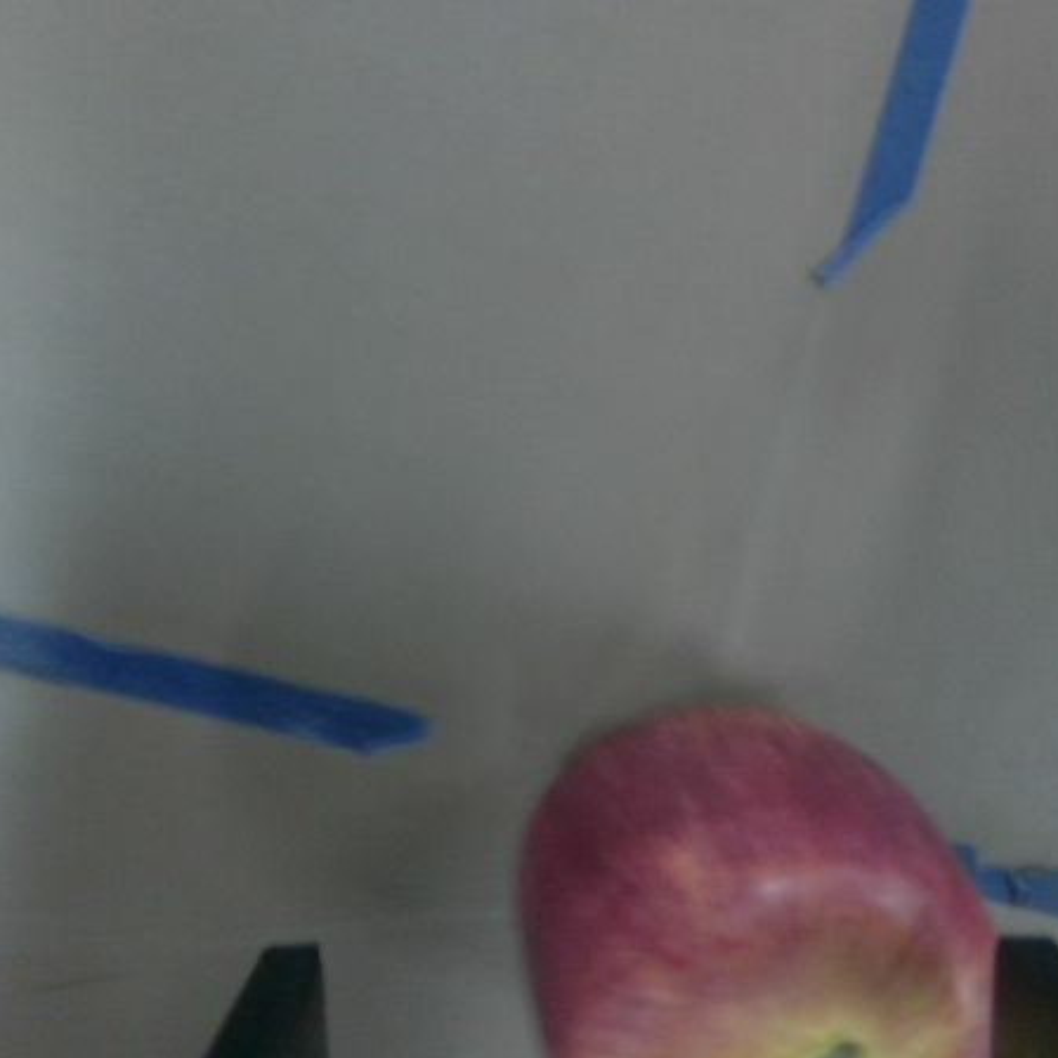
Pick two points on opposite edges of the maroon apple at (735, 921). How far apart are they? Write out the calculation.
Real size ≈ 7.0 cm
Opposite edges: (523, 921), (988, 921)
Size in pixels = 988 - 523 = 465 px
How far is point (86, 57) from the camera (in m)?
0.182
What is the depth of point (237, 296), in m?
0.189
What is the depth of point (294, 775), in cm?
20.3
